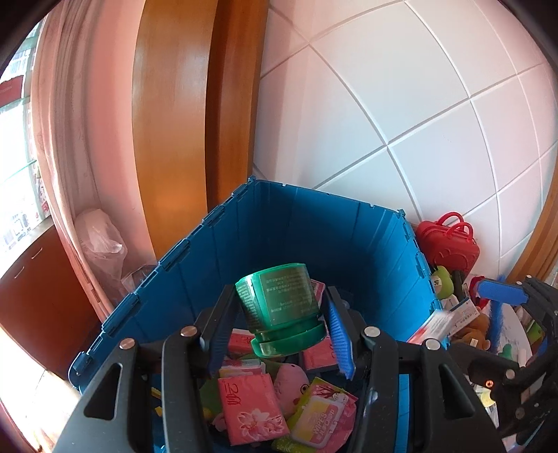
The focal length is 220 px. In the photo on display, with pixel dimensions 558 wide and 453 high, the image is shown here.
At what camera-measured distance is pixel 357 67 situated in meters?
0.477

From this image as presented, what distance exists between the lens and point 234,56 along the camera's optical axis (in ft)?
1.421

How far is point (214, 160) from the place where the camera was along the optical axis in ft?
2.046

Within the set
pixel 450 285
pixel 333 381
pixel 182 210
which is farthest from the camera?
pixel 182 210

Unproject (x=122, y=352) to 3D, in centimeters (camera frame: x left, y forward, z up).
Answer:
(6.0, 5.7, -4.5)

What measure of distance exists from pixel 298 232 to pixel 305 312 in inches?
19.35

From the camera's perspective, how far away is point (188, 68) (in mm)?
425

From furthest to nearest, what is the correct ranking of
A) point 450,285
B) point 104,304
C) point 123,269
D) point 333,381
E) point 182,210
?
point 123,269 → point 104,304 → point 182,210 → point 450,285 → point 333,381

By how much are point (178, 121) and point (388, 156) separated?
26.62 inches

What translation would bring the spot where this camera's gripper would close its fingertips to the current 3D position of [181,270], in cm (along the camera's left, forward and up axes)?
(13.8, 15.2, -1.5)

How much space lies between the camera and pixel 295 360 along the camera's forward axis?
16.83 inches

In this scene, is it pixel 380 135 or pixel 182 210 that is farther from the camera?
pixel 182 210

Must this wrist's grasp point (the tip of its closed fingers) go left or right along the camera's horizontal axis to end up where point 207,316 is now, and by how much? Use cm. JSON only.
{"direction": "left", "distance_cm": 3.2}

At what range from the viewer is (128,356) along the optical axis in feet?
0.183

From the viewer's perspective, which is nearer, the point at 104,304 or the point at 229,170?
the point at 229,170

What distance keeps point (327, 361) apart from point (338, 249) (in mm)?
304

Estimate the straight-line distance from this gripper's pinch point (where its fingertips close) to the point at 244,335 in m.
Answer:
0.334

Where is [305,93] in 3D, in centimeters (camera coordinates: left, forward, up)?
(-8.5, 56.0, 44.4)

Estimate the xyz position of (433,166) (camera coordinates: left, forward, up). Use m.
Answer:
(-0.554, 0.587, 0.247)

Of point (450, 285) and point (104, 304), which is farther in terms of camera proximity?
point (104, 304)

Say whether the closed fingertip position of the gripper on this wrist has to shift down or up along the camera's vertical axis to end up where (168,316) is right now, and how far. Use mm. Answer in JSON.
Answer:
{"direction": "down", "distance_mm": 79}

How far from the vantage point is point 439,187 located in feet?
2.036

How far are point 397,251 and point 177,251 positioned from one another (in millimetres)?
432

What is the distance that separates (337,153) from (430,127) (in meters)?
0.358

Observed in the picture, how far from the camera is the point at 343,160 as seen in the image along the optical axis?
66.0 cm

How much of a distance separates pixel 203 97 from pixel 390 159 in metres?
0.612

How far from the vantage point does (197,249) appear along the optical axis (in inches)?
12.69
